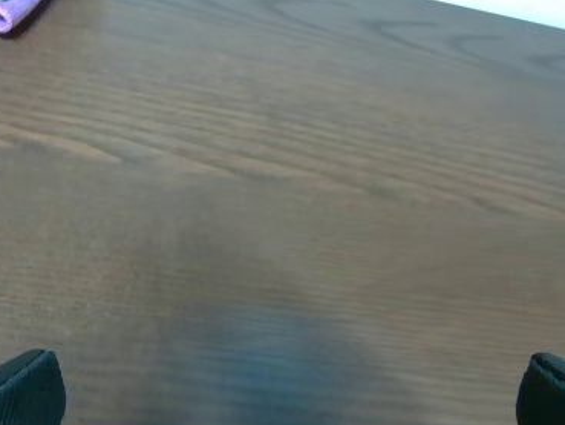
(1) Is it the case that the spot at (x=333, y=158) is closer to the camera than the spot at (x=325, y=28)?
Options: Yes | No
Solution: Yes
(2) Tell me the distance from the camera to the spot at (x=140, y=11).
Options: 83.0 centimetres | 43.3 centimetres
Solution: 43.3 centimetres
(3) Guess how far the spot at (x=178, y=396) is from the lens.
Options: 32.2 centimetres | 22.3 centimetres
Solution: 22.3 centimetres
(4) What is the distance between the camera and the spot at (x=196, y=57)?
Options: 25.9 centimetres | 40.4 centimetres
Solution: 40.4 centimetres
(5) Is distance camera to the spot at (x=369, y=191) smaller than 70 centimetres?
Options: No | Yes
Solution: Yes
